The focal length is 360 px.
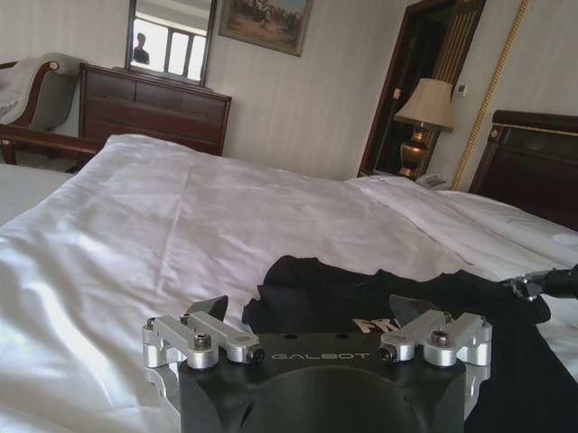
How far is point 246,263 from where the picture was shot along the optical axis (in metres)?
0.70

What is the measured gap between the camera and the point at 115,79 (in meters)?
2.77

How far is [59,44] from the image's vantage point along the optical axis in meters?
3.00

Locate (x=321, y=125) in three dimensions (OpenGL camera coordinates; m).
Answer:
(0.329, 1.018, -3.779)

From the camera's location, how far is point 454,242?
1138mm

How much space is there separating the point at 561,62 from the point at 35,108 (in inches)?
131.43

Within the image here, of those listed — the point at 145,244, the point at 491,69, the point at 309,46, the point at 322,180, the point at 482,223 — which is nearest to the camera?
the point at 145,244

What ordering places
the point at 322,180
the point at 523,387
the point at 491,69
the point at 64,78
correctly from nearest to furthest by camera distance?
the point at 523,387 → the point at 322,180 → the point at 491,69 → the point at 64,78

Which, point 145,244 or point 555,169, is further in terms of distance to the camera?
point 555,169

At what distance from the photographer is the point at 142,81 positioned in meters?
2.81

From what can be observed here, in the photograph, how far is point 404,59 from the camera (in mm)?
3580

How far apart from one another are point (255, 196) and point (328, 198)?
339 mm

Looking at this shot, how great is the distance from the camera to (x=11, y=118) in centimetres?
247.4

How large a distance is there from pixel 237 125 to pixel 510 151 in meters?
2.43

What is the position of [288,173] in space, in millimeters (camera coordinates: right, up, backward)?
(-12, 236, -1755)

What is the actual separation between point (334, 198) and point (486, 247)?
55.6 centimetres

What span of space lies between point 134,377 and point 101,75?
117.72 inches

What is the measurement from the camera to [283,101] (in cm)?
359.9

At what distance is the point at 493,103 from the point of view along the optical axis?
7.599 ft

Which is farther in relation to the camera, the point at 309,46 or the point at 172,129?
the point at 309,46

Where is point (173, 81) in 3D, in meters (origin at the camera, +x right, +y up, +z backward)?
(-0.970, 1.162, -2.935)

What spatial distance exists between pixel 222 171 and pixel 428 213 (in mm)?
791

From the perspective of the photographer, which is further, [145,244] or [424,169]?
[424,169]
